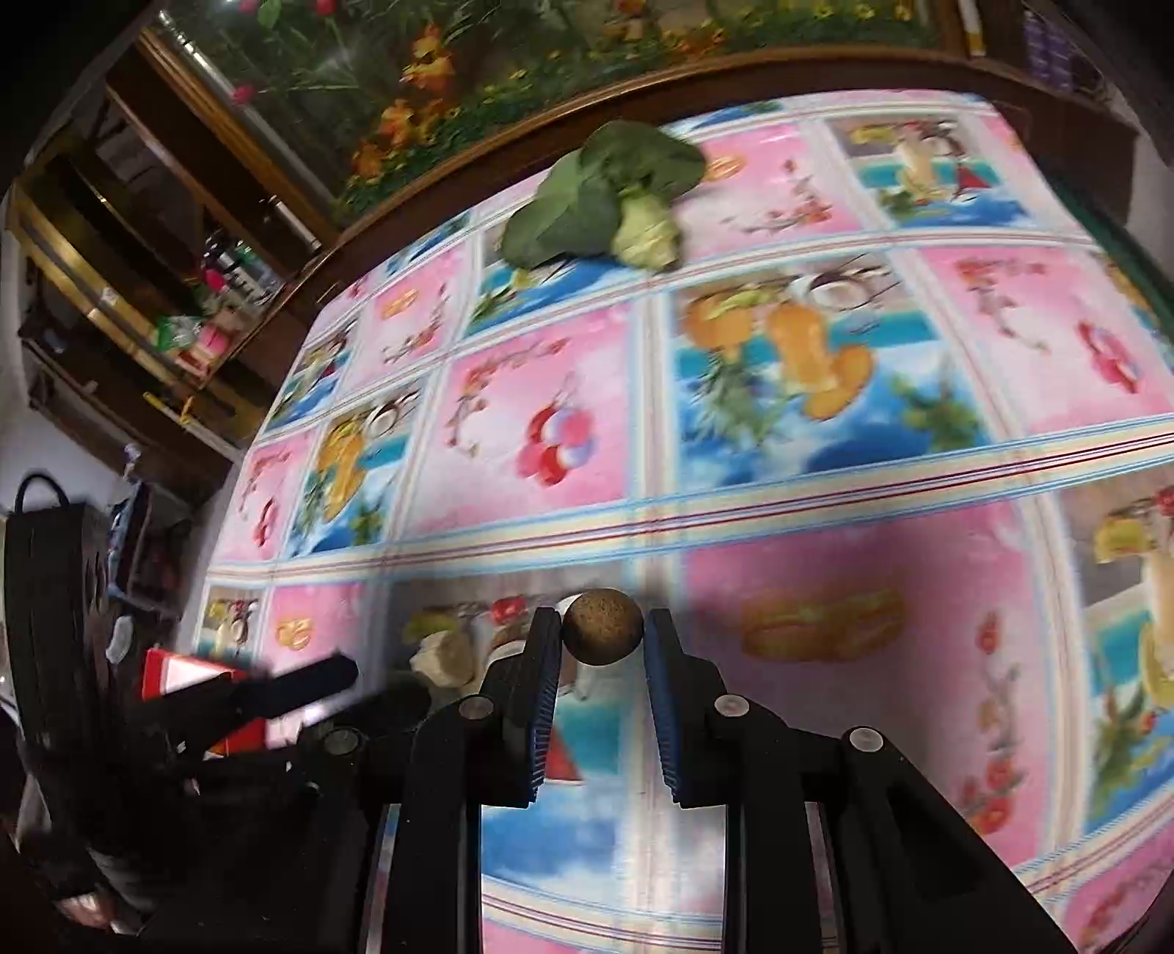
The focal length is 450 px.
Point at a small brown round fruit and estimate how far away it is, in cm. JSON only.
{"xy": [602, 629], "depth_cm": 12.0}
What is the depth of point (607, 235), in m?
0.22
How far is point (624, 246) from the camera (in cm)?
22.4
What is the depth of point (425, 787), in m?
0.05
